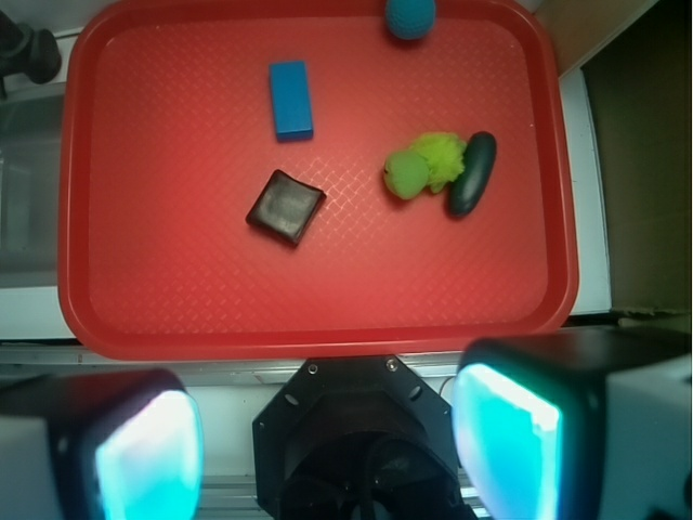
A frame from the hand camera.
In this image, is the point at x=185, y=271 over 46 cm away from the camera? Reply YES or NO.
NO
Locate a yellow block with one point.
No yellow block in view, so I can't say.
Give a pixel on any tray, and its distance along the optical axis in cm.
x=324, y=324, 28.2 cm
